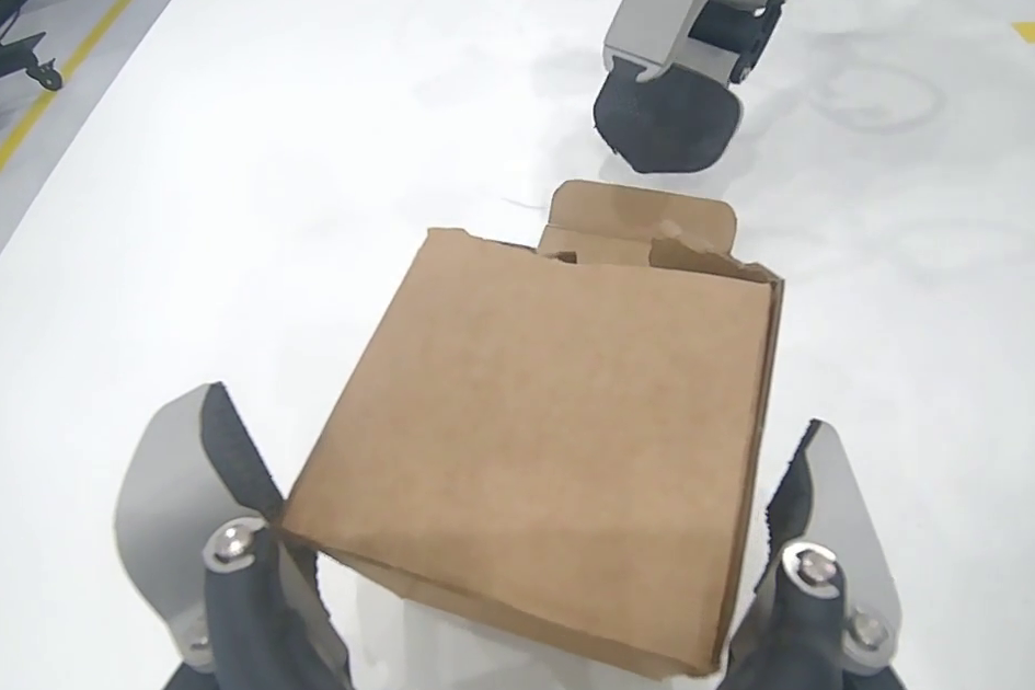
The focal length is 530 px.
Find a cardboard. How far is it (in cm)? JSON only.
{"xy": [533, 456], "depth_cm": 9.5}
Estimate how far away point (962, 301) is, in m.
0.198
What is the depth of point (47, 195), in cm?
29.8
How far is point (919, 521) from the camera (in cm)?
15.8
